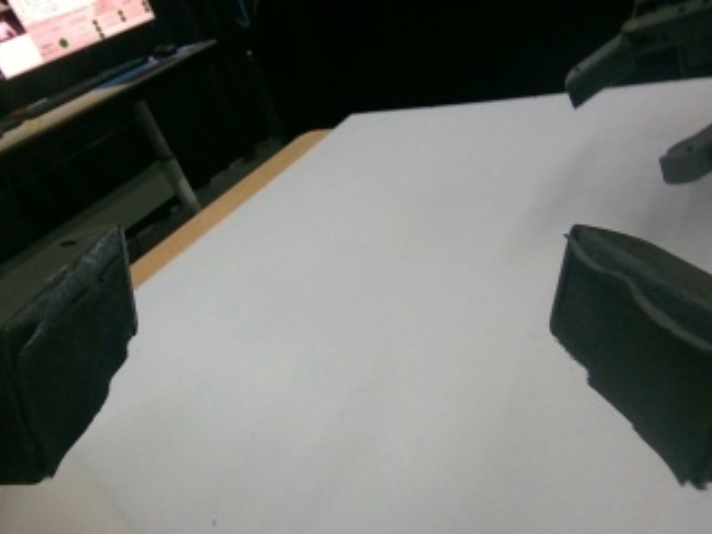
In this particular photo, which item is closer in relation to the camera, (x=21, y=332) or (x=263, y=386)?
(x=21, y=332)

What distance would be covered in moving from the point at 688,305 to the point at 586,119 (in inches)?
18.80

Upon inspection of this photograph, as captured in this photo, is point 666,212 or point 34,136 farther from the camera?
point 34,136

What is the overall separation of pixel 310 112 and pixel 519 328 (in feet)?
4.224

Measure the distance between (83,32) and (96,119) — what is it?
0.630m

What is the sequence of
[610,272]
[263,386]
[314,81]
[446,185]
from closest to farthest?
[610,272] < [263,386] < [446,185] < [314,81]

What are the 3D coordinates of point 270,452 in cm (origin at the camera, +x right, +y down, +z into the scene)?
(-4.8, 10.3, 26.4)

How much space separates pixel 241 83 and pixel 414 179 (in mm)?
2250

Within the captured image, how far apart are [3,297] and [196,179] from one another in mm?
2448

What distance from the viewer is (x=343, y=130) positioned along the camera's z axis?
66.8 cm

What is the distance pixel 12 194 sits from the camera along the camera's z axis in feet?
4.792

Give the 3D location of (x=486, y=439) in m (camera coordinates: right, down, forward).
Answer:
(0.062, 0.083, 0.239)

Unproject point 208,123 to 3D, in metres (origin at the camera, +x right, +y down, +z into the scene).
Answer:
(-0.741, -0.717, 2.348)

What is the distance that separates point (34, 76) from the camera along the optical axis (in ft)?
4.715

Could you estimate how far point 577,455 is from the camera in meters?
0.223

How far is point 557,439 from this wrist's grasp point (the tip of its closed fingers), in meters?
0.178

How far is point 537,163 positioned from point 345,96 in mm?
979

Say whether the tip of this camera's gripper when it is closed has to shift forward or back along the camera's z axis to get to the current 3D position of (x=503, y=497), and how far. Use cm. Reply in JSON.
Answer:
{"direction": "forward", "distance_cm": 10.8}

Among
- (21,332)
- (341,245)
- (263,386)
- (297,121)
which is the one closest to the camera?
(21,332)

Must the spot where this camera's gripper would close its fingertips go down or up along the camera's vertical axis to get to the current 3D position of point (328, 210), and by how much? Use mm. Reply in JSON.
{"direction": "up", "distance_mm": 52}

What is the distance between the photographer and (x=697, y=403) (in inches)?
2.72

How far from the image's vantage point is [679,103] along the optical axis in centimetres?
46.1

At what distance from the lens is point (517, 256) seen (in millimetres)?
347

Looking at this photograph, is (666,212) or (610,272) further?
(666,212)

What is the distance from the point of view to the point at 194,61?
51.49 inches

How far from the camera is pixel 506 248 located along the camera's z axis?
0.358m

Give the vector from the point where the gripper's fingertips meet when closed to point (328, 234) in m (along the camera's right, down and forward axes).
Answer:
(-0.021, -0.025, 0.337)
